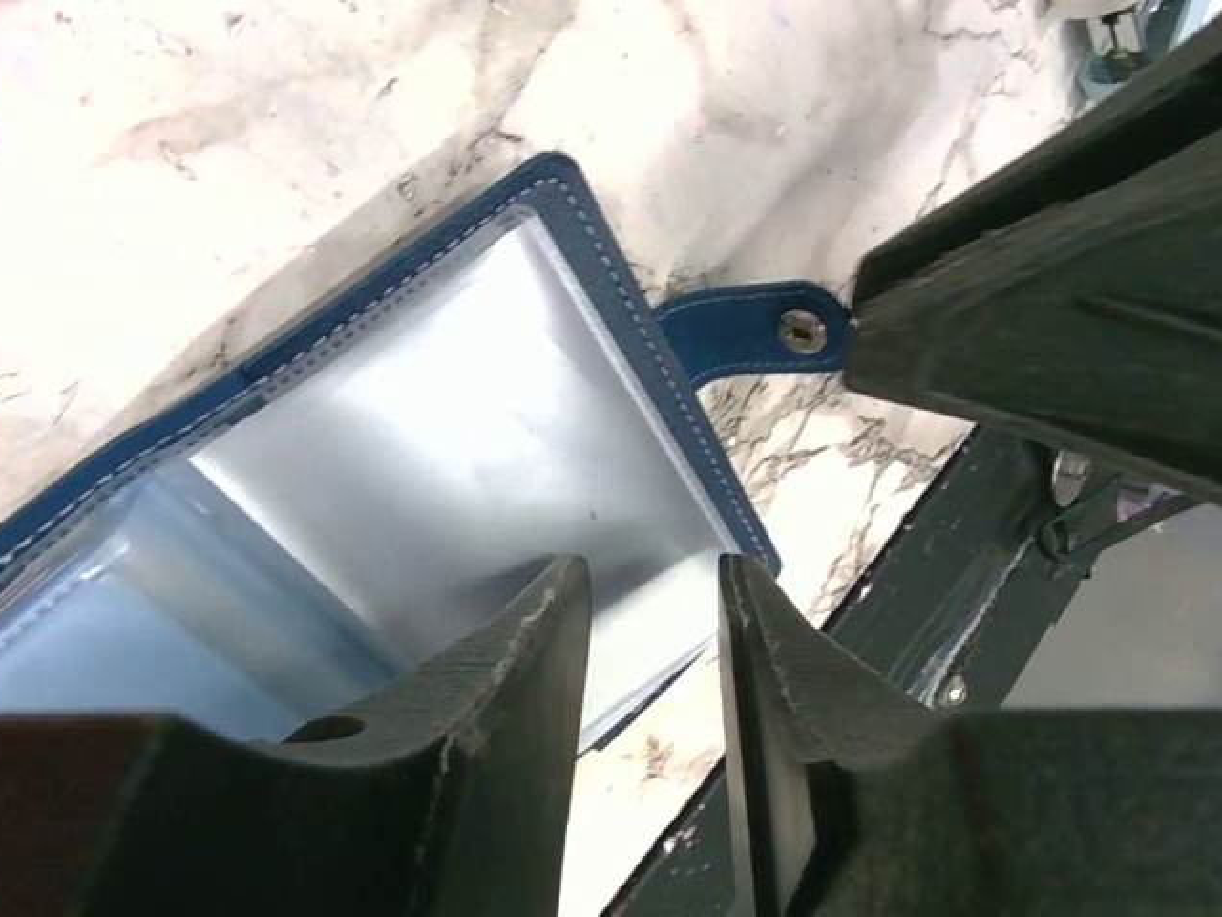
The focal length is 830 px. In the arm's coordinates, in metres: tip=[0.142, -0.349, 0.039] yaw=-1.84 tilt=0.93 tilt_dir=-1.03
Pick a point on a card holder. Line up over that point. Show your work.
Card holder: at (455, 434)
Going straight down, the gripper lands at: (620, 557)
Gap right in the picture ≈ -0.031 m
Gap up in the picture ≈ 0.029 m
Picture right, in the arm's axes = (cos(yaw), sin(yaw)) = (cos(-1.84), sin(-1.84)) = (-0.266, -0.964)
Picture up, in the arm's axes = (-sin(yaw), cos(yaw)) = (0.964, -0.266)
Move = gap right × picture right + gap up × picture up = -0.031 × (-0.266, -0.964) + 0.029 × (0.964, -0.266) = (0.036, 0.022) m
New position = tip + move = (0.142, -0.349) + (0.036, 0.022) = (0.178, -0.327) m
Length of the move = √(0.036² + 0.022²) = 0.042 m
Lined up to begin with (within 0.02 m)? 0.042 ≥ 0.02, so no
